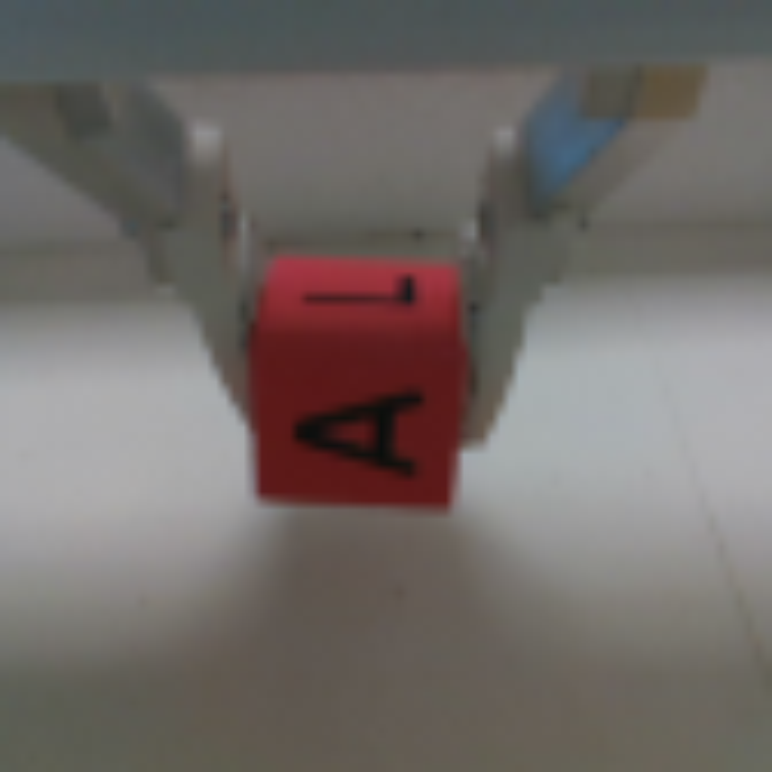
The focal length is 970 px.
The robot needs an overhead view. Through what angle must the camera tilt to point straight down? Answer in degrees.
42
